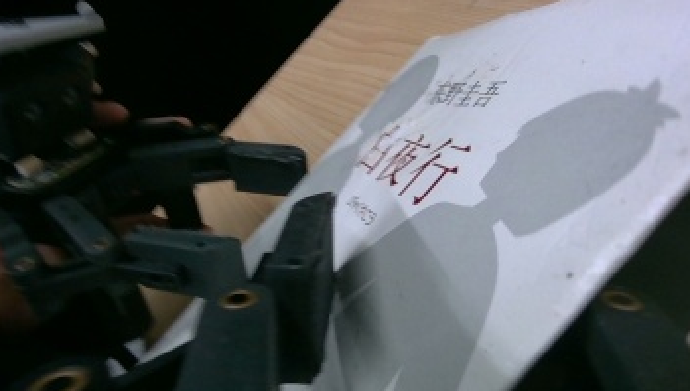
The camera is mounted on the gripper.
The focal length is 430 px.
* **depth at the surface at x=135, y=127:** 226 mm
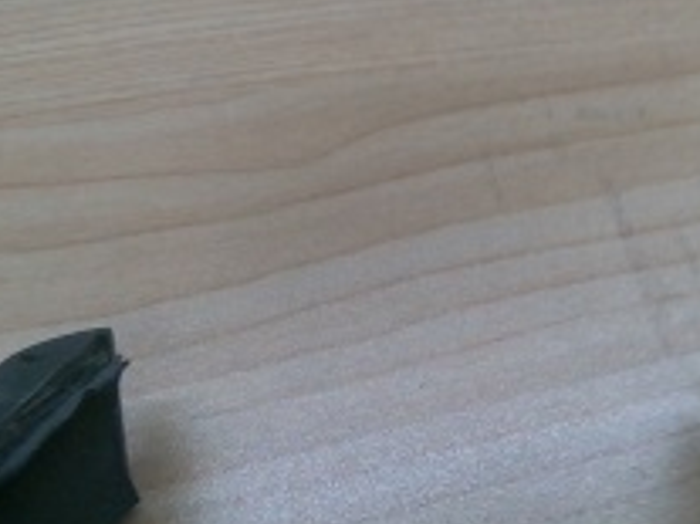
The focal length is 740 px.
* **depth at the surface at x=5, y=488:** 64 mm
